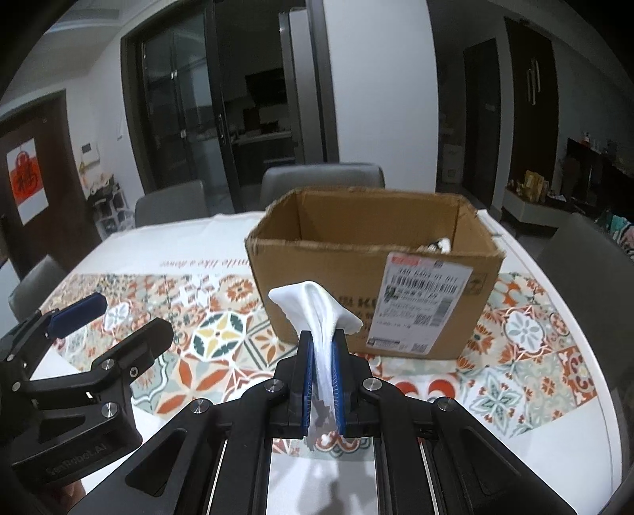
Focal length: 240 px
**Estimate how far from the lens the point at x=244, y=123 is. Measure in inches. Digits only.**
120.0

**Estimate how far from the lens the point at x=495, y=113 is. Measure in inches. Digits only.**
68.1

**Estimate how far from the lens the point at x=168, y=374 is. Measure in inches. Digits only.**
10.4

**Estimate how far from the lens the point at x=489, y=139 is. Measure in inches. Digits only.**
80.1

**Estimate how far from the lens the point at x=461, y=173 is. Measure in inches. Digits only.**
112.7

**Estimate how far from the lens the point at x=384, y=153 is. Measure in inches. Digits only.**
48.8

